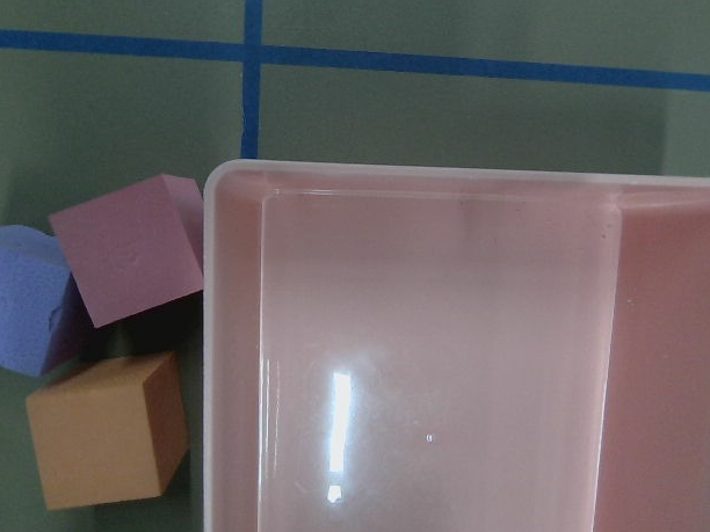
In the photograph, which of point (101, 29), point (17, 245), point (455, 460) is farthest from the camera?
point (455, 460)

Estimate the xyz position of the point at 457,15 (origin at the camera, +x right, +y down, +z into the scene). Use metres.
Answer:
(0.060, -0.146, 0.311)

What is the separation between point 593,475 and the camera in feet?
1.139

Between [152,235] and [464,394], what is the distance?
20.7 cm

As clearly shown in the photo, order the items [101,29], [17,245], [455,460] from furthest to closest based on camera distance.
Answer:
[455,460] → [101,29] → [17,245]

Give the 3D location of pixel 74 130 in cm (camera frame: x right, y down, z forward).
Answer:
(-16.1, -7.8, 30.9)

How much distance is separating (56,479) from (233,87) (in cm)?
23.1

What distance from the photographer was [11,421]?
327 millimetres

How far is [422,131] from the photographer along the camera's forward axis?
31.8 cm

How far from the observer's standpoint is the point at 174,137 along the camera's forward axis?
31.2 centimetres

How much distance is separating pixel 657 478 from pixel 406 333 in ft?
0.526

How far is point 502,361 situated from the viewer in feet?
1.097

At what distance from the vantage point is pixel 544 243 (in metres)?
0.326

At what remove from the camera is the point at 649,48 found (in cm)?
31.8

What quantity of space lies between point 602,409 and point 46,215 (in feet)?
1.185

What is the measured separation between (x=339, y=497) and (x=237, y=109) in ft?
0.814

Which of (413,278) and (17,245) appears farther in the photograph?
(413,278)

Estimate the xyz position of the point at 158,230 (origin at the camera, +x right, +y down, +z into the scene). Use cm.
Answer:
(-9.5, -1.7, 25.9)

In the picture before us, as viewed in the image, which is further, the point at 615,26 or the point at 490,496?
the point at 490,496

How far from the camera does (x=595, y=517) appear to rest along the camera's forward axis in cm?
35.0

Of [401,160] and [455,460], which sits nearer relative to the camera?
[401,160]

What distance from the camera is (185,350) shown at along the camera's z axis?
327 mm

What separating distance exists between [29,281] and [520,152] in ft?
0.908
